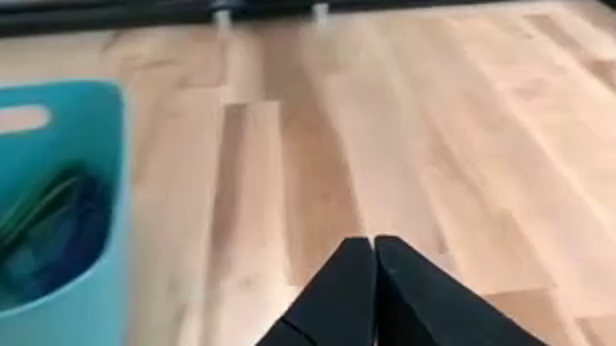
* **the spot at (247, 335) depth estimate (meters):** 0.306
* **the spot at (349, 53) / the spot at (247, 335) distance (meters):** 0.360
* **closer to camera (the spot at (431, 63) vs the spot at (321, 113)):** spot at (321, 113)
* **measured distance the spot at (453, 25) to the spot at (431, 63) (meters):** 0.103
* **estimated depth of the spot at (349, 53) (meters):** 0.605
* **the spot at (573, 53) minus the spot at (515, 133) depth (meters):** 0.119
